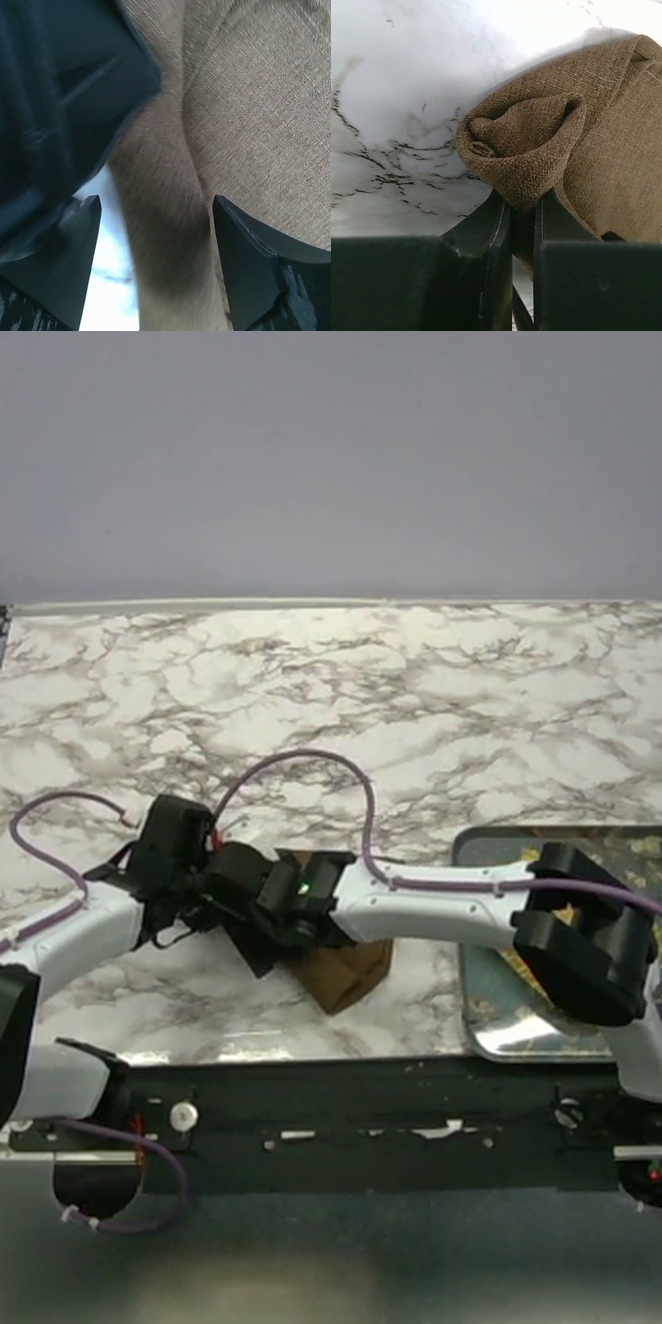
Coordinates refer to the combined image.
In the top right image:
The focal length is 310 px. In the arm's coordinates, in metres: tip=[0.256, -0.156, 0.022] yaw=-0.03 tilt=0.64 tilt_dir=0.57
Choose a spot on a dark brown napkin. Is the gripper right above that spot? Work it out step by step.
Dark brown napkin: pixel (643, 140)
Where the gripper would land: (520, 174)
Gap right in the image ≈ 0.084 m
Gap up in the image ≈ -0.004 m
Image right, in the arm's axes = (cos(yaw), sin(yaw)) = (cos(-0.03), sin(-0.03)) = (1.000, -0.030)
Image up, in the arm's axes = (-sin(yaw), cos(yaw)) = (0.030, 1.000)
Move = gap right × image right + gap up × image up = 0.084 × (1.000, -0.030) + (-0.004) × (0.030, 1.000) = (0.084, -0.007) m
New position = tip + move = (0.256, -0.156) + (0.084, -0.007) = (0.340, -0.163) m
Length of the move = √(0.084² + (-0.007)²) = 0.084 m
Lined up (within 0.02 m)? 0.084 ≥ 0.02, so no
